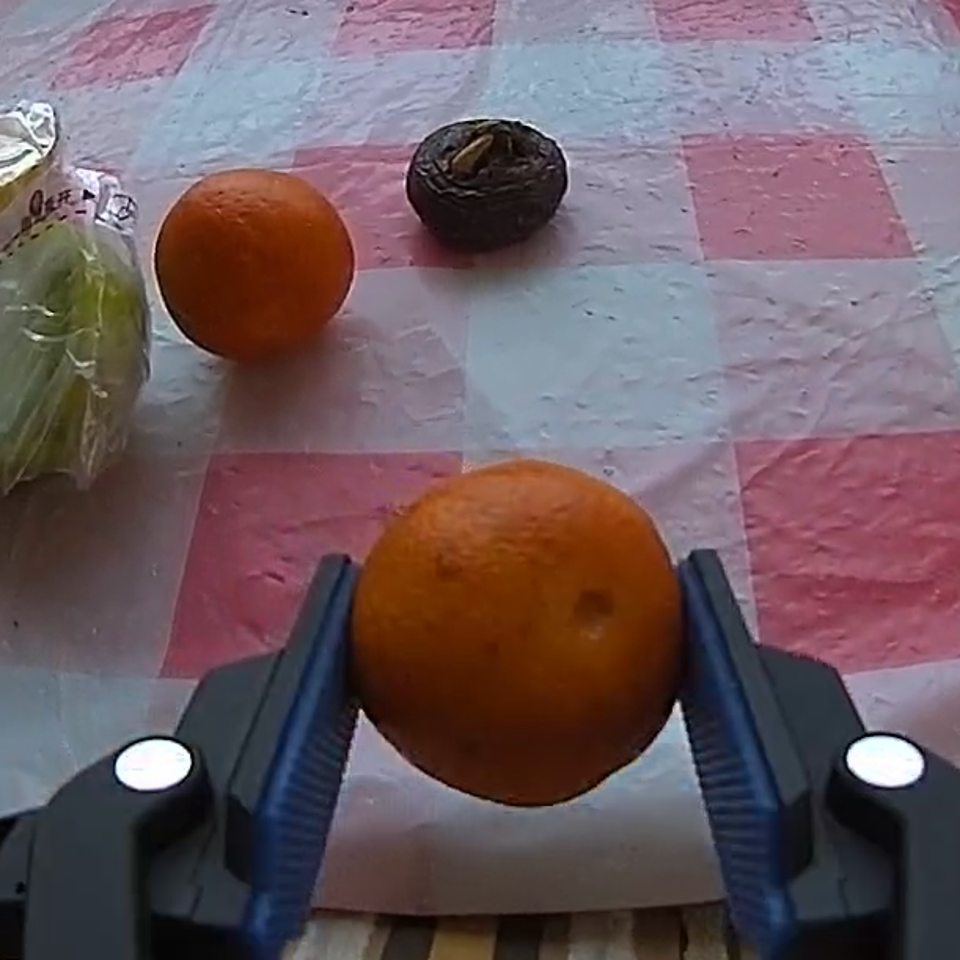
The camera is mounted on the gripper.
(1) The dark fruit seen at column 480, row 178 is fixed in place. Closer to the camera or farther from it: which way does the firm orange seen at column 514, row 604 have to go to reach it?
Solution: farther
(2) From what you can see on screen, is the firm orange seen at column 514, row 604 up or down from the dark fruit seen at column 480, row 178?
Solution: down
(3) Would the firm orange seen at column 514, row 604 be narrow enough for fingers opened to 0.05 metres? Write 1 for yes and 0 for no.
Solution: 1
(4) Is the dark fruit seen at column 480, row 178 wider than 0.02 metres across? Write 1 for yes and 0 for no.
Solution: 1
